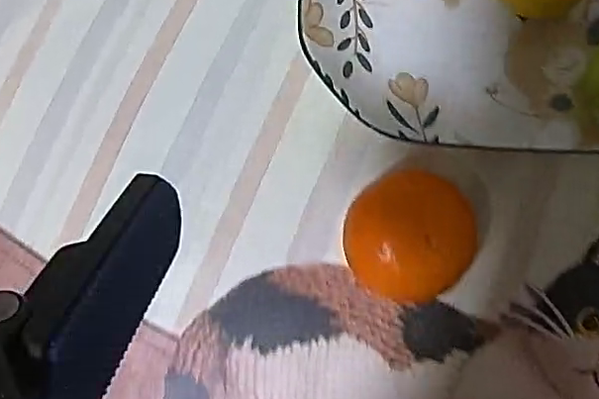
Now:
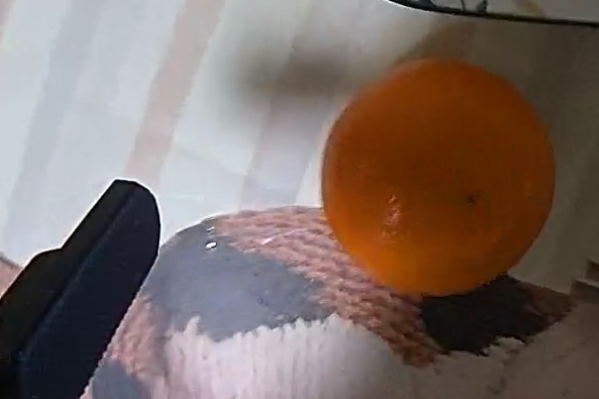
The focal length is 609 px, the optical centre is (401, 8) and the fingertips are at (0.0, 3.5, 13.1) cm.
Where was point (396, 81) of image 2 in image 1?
[385, 180]
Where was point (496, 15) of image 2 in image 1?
[445, 144]
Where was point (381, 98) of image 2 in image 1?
[376, 187]
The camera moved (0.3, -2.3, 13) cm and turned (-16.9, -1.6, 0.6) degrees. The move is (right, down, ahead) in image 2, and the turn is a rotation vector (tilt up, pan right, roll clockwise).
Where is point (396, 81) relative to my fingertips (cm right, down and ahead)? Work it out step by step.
Match in image 1: (385, 180)
Lens distortion: small
With the camera's turn undone = (385, 180) rotated by (16.9, 1.6, -0.6) degrees = (403, -4)
Shift in y = -4 - 81 = -85 px
Pixels from centre = -4 - 8 = -12 px
Depth = (focal length × move down - pixels from centre × move ahead) / shift = (609 × (-2.3) - (-12) × 13) / (-85) = (-1400.7 - (-156)) / (-85) = -1244.7 / (-85) = 14.6 cm
Right of the camera = (x - centre x) × depth / focal length = (396 - 401) × 14.6 / 609 = -0.1 cm
Down from the camera = (y - centre y) × depth / focal length = (81 - 8) × 14.6 / 609 = 1.8 cm
Offset = (right, down, depth) - fingertips = (-0.1, 1.8, 14.6) - (0.0, 3.5, 13.1) = (-0.1, -1.7, 1.5) cm
Between the fingers? no
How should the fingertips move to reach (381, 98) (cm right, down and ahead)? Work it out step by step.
Match in image 1: (376, 187)
Lens distortion: small
With the camera's turn undone = (376, 187) rotated by (16.9, 1.6, -0.6) degrees = (395, 3)
Shift in y = 3 - 98 = -95 px
Pixels from centre = 3 - 8 = -5 px
Depth = (focal length × move down - pixels from centre × move ahead) / shift = (609 × (-2.3) - (-5) × 13) / (-95) = (-1400.7 - (-65)) / (-95) = -1335.7 / (-95) = 14.1 cm
Right of the camera = (x - centre x) × depth / focal length = (381 - 401) × 14.1 / 609 = -0.5 cm
Down from the camera = (y - centre y) × depth / focal length = (98 - 8) × 14.1 / 609 = 2.1 cm
Offset = (right, down, depth) - fingertips = (-0.5, 2.1, 14.1) - (0.0, 3.5, 13.1) = (-0.5, -1.4, 1.0) cm
Between the fingers? maybe
